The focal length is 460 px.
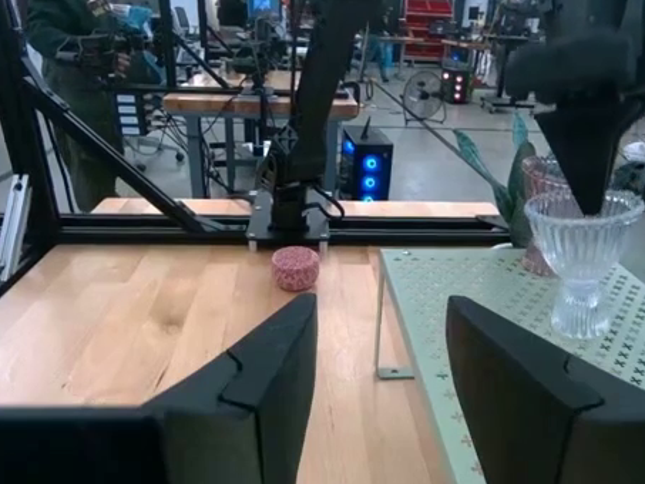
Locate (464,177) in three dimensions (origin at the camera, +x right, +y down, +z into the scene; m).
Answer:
(1.066, -0.485, 3.398)

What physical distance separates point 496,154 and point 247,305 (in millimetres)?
3642

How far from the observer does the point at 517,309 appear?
32.9cm

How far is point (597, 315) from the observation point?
1.033 feet

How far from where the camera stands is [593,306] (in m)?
0.313

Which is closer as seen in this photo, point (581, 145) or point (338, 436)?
point (581, 145)

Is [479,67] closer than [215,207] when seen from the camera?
No

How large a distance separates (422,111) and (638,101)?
195.95 inches

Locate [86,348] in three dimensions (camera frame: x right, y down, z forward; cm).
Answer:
(-24.4, 11.0, 48.9)

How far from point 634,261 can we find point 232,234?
8.337 ft

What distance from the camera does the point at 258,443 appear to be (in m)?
0.061

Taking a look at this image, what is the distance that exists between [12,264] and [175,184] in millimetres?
2382

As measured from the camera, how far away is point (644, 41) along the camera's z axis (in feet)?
0.886

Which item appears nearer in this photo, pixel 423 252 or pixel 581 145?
pixel 581 145

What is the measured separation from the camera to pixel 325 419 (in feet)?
1.344

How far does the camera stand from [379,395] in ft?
1.434

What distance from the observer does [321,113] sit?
604mm

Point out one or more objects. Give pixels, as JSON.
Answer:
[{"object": "clear glass holder", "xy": [583, 258]}]
